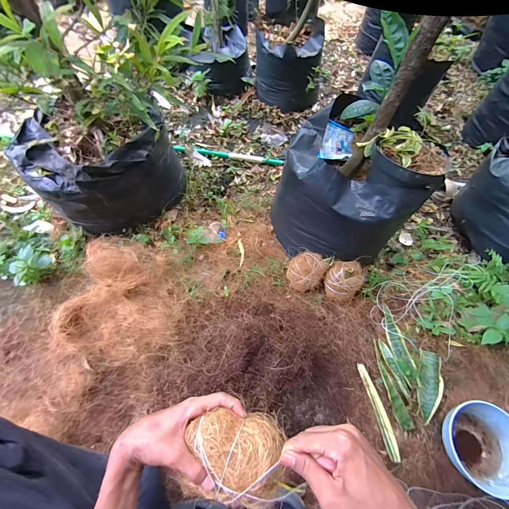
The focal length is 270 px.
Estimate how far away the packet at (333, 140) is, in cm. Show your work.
Endpoints: (337, 121), (326, 160)
Actual size ≈ 10.2 cm
Apparent size = √((337 − 326)² + (160 − 121)²) = 41 px
Distance = focal length × actual size / apparent size = 270 × 10.2 / 41 = 67.2 cm
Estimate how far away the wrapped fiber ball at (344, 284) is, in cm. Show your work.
Endpoints: (323, 280), (364, 280)
Actual size ≈ 10.5 cm
Apparent size = 364 − 323 = 41 px
Distance = focal length × actual size / apparent size = 270 × 10.5 / 41 = 69.1 cm
